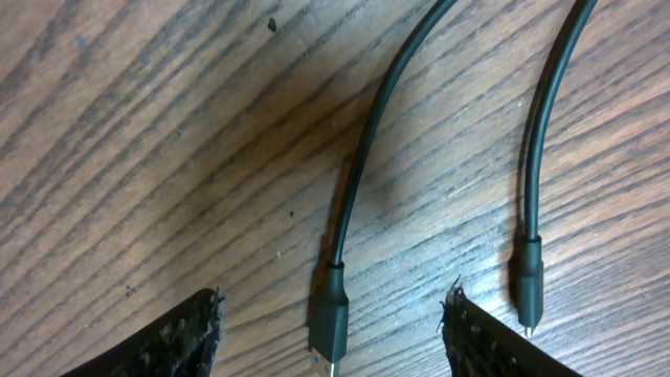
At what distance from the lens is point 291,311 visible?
0.430 ft

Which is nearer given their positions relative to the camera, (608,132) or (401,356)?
(608,132)

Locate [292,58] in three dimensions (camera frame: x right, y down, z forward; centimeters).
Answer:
(-1.3, -3.9, 10.1)

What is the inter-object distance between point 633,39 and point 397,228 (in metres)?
0.09

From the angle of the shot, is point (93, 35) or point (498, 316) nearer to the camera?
point (93, 35)

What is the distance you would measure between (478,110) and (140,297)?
13.8cm

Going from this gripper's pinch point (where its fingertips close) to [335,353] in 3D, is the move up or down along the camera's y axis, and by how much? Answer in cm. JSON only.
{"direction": "down", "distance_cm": 2.8}

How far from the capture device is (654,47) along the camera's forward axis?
101 mm

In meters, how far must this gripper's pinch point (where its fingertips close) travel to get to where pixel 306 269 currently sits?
0.03

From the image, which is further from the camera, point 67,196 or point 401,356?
point 401,356

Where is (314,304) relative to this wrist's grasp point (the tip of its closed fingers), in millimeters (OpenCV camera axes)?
(-7, 10, 34)

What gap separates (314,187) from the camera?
0.12 meters

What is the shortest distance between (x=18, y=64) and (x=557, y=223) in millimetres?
182

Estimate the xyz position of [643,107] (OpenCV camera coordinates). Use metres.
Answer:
(0.097, -0.026, 0.107)

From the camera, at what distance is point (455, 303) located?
8.9 cm

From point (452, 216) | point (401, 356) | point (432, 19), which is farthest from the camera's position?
point (401, 356)

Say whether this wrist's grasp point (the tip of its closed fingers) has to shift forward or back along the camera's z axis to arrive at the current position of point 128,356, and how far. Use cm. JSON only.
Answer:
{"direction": "back", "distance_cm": 3.7}

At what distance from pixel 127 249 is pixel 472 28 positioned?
136 millimetres

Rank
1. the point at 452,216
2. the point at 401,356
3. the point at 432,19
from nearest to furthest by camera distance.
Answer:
the point at 432,19
the point at 452,216
the point at 401,356

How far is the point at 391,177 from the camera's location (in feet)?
0.37

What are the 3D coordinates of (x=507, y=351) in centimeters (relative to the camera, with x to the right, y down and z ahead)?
(3.2, 3.0, 6.3)

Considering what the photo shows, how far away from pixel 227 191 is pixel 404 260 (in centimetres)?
6.7

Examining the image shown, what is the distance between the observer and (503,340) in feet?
0.22

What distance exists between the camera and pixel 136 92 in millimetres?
104

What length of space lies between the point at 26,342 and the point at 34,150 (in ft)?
0.27

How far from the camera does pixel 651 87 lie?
105 mm

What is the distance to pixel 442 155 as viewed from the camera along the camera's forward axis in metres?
0.11
